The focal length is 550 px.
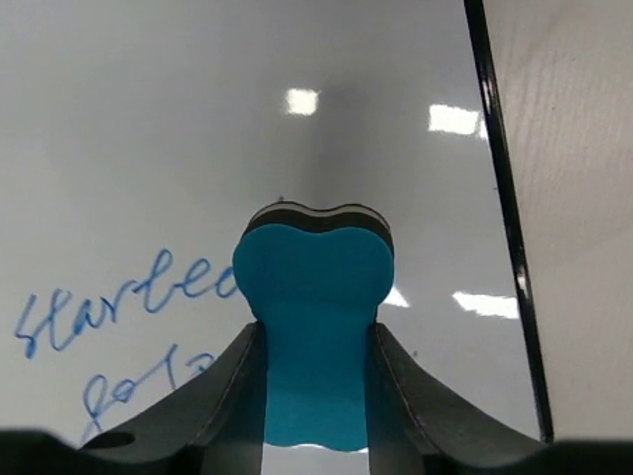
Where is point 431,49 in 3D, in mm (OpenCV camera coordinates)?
(39, -64, 191)

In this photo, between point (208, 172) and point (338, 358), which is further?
point (208, 172)

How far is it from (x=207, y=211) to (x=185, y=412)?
0.140 m

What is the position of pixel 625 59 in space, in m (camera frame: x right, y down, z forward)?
(0.103, -0.059, 0.184)

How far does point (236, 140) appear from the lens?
0.683ft

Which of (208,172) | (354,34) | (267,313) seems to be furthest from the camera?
(208,172)

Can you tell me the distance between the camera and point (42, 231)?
228 millimetres

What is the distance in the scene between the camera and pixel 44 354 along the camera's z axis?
246 millimetres

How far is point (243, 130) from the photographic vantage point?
207 millimetres

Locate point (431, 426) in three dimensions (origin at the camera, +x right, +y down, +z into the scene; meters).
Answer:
(0.017, 0.028, 0.079)

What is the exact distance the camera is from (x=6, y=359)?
0.250 m

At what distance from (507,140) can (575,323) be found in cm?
7.9

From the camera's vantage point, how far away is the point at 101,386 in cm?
24.8

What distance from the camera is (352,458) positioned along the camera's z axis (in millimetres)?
246

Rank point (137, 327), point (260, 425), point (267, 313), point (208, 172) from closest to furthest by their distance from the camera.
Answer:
point (260, 425) → point (267, 313) → point (208, 172) → point (137, 327)

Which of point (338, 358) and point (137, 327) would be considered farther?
point (137, 327)

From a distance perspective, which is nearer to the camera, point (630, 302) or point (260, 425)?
point (260, 425)

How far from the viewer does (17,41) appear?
0.206 metres

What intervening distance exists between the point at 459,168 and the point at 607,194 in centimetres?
5.4

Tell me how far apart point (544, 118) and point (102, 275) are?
0.184 meters

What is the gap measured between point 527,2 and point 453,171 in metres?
0.059

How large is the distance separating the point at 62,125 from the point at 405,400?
0.182m

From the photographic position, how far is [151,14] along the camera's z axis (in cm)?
19.8
